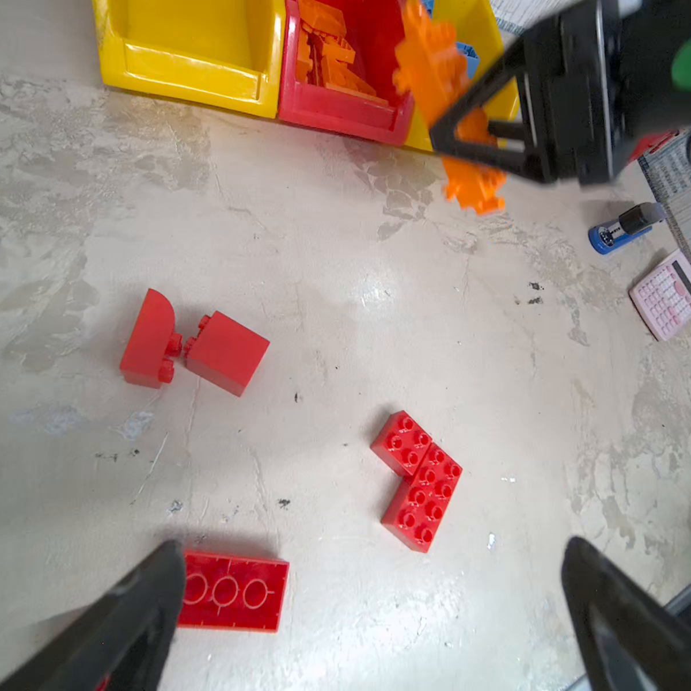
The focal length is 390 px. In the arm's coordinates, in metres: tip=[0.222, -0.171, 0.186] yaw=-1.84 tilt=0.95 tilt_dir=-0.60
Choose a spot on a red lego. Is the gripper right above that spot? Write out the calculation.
Red lego: at (235, 588)
Where the gripper would land: (252, 532)
Gap right in the picture ≈ -0.009 m
Gap up in the picture ≈ -0.025 m
Picture right, in the arm's axes = (cos(yaw), sin(yaw)) = (cos(-1.84), sin(-1.84)) = (-0.266, -0.964)
Picture up, in the arm's axes = (-sin(yaw), cos(yaw)) = (0.964, -0.266)
Move = gap right × picture right + gap up × picture up = -0.009 × (-0.266, -0.964) + (-0.025) × (0.964, -0.266) = (-0.022, 0.015) m
New position = tip + move = (0.222, -0.171) + (-0.022, 0.015) = (0.200, -0.156) m
Length of the move = √((-0.022)² + 0.015²) = 0.027 m
Lined up (within 0.02 m)? 0.027 ≥ 0.02, so no
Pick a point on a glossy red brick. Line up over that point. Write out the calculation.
Glossy red brick: at (415, 512)
Where the gripper would land: (252, 532)
Gap right in the picture ≈ 0.105 m
Gap up in the picture ≈ 0.009 m
Picture right, in the arm's axes = (cos(yaw), sin(yaw)) = (cos(-1.84), sin(-1.84)) = (-0.266, -0.964)
Picture up, in the arm's axes = (-sin(yaw), cos(yaw)) = (0.964, -0.266)
Move = gap right × picture right + gap up × picture up = 0.105 × (-0.266, -0.964) + 0.009 × (0.964, -0.266) = (-0.019, -0.104) m
New position = tip + move = (0.222, -0.171) + (-0.019, -0.104) = (0.203, -0.275) m
Length of the move = √((-0.019)² + (-0.104)²) = 0.106 m
Already lined up (within 0.02 m)? 0.106 ≥ 0.02, so no
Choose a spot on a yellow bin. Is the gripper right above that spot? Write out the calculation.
Yellow bin: at (204, 61)
Where the gripper would land: (252, 532)
Gap right in the picture ≈ -0.074 m
Gap up in the picture ≈ 0.293 m
Picture right, in the arm's axes = (cos(yaw), sin(yaw)) = (cos(-1.84), sin(-1.84)) = (-0.266, -0.964)
Picture up, in the arm's axes = (-sin(yaw), cos(yaw)) = (0.964, -0.266)
Move = gap right × picture right + gap up × picture up = -0.074 × (-0.266, -0.964) + 0.293 × (0.964, -0.266) = (0.302, -0.007) m
New position = tip + move = (0.222, -0.171) + (0.302, -0.007) = (0.524, -0.178) m
Length of the move = √(0.302² + (-0.007)²) = 0.302 m
Lined up (within 0.02 m)? 0.302 ≥ 0.02, so no
